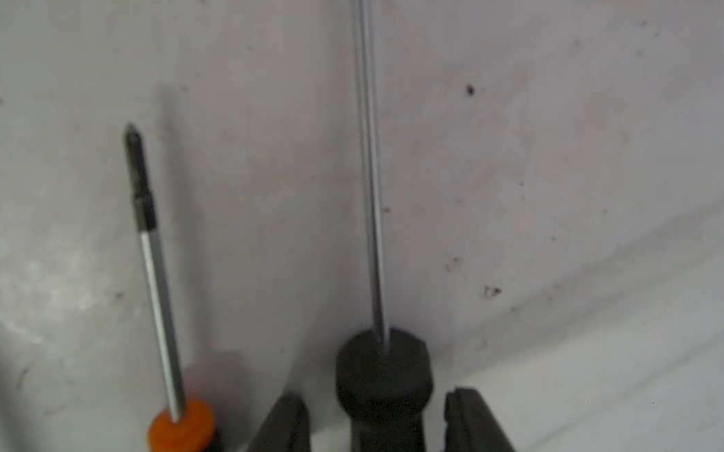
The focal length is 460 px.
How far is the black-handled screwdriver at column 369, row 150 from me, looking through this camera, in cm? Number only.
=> 7.9
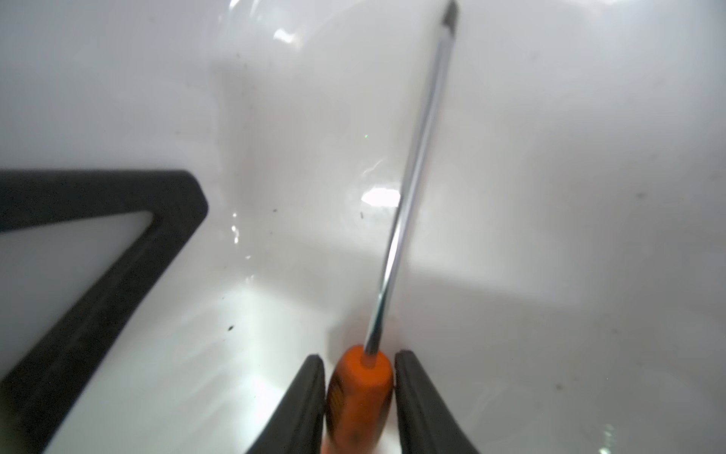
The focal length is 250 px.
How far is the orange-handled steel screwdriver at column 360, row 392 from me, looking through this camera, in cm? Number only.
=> 9.1
